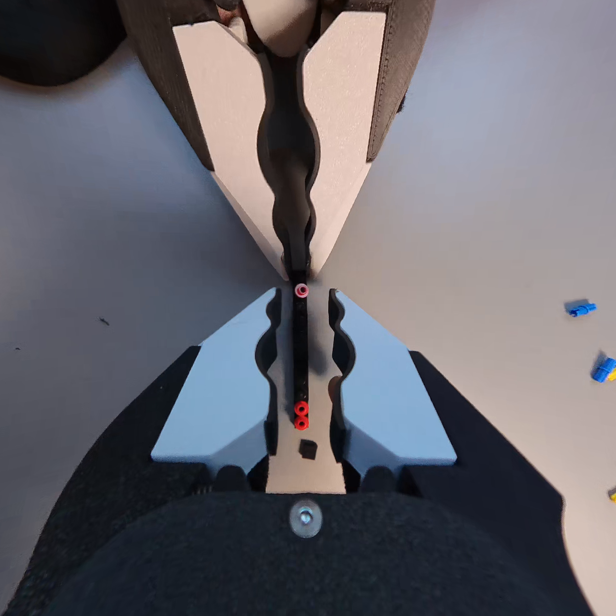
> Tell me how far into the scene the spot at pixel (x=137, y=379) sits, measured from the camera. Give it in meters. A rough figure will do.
0.15 m.
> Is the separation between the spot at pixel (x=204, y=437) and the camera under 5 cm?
No.
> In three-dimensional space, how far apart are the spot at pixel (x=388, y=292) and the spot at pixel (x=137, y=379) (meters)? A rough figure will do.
0.15 m.
